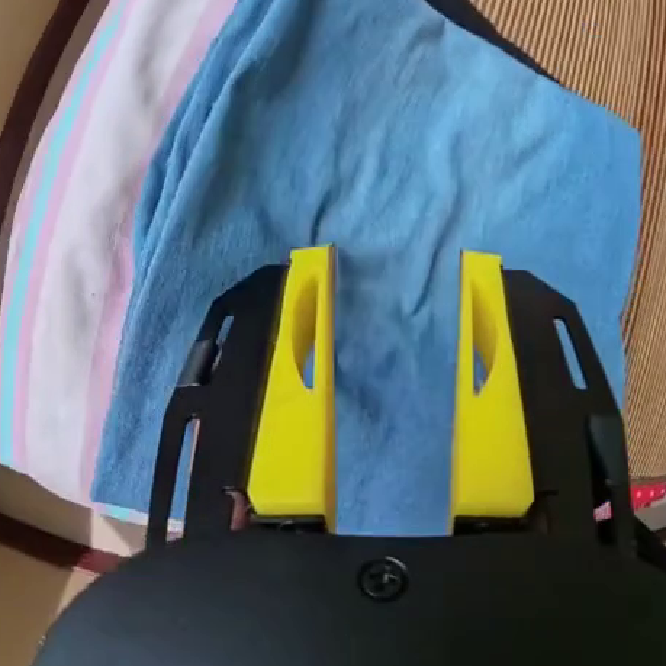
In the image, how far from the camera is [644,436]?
420 millimetres

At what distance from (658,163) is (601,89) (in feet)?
0.39

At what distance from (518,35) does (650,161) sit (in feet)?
0.69

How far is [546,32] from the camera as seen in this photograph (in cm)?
26.8

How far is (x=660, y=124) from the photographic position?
316mm

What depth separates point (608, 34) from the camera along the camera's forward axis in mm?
277

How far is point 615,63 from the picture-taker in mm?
287

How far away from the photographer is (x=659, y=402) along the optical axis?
0.41 m

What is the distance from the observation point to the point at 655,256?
0.35m

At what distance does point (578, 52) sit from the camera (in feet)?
0.92

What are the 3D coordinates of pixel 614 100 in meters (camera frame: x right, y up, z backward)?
(0.279, 0.227, -0.296)

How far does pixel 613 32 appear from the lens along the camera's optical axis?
0.28 metres

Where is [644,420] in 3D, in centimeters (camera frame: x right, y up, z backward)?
(38.3, -12.7, -41.2)

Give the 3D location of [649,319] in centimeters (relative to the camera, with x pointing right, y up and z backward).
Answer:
(35.6, 0.1, -37.3)
